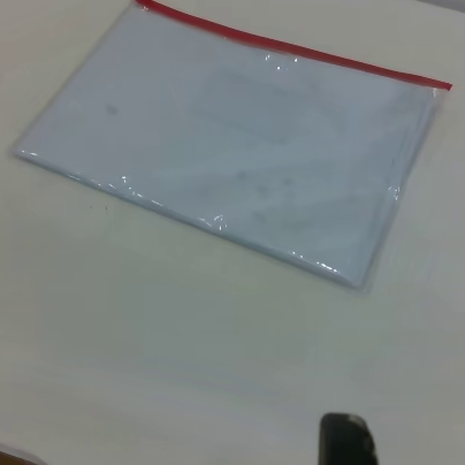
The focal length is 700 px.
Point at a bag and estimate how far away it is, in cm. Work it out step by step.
Pixel: (220, 151)
Edges: (83, 62), (403, 187)
Apparent size = sqrt((403 - 83)**2 + (187 - 62)**2) = 344 px
Real size ~ 31.4 cm
Distance = focal length * real size / apparent size = 700 * 31.4 / 344 = 63.9 cm
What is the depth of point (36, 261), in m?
0.538
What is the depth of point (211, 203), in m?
0.577
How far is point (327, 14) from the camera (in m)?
0.714
